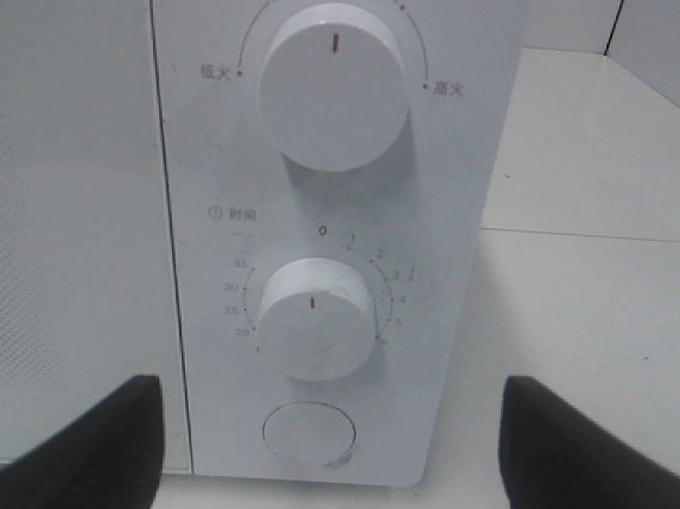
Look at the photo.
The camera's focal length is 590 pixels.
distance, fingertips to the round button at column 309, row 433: 114 mm
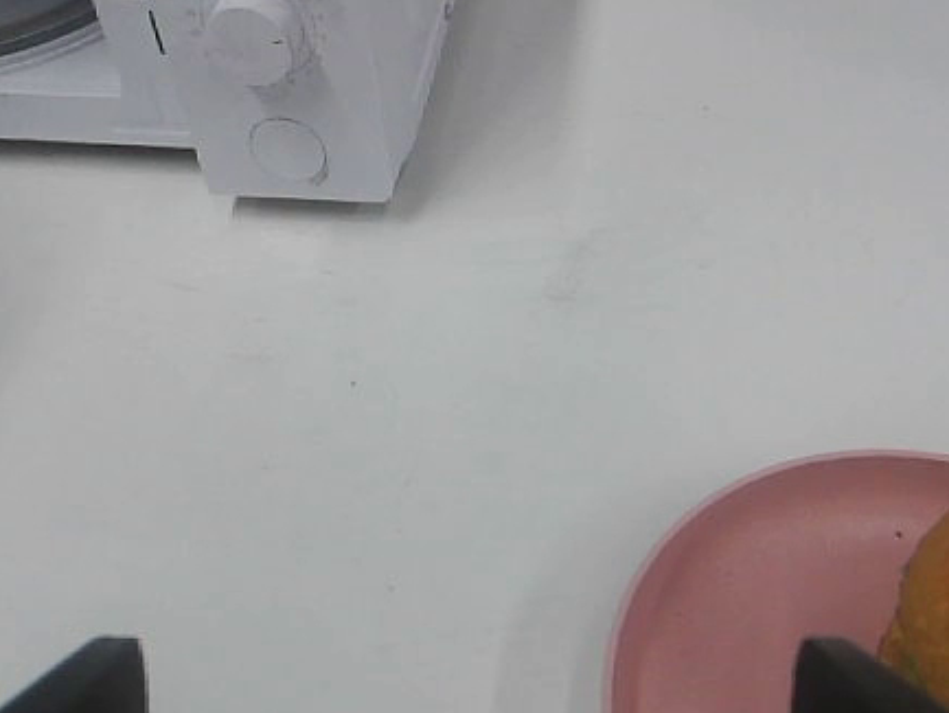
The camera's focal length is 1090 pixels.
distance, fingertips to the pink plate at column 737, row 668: 265 mm
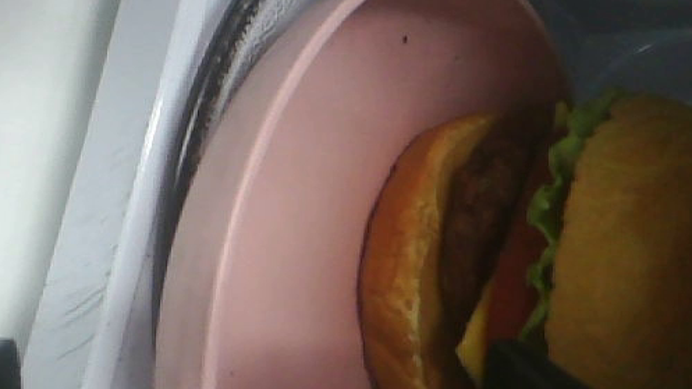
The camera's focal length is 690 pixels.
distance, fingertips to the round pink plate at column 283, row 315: 78 mm
